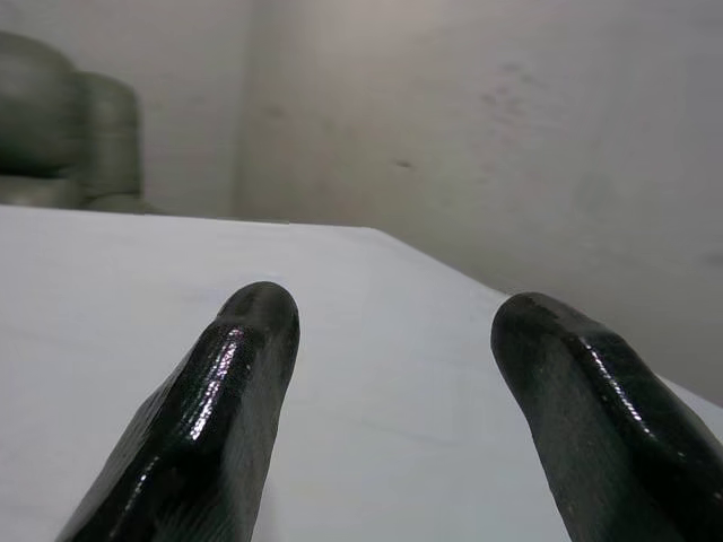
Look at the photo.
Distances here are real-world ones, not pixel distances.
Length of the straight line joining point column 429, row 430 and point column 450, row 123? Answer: 29.2 inches
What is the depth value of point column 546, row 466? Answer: 3.2 inches
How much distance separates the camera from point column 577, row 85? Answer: 31.5 inches
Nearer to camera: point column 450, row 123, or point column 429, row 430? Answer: Point column 429, row 430
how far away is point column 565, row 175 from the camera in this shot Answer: 31.6 inches
